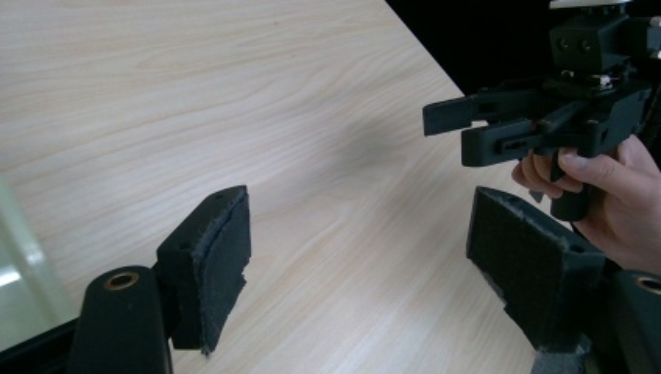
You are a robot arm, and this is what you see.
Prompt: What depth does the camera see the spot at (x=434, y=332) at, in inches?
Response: About 11.2 in.

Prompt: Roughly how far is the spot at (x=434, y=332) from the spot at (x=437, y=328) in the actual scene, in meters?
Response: About 0.006 m.

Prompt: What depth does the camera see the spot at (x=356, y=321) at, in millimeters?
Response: About 255 mm.

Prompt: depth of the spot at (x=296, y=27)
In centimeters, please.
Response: About 39.1 cm.

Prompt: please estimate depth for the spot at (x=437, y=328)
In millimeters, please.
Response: About 289 mm.

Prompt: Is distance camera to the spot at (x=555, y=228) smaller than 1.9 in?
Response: Nope.

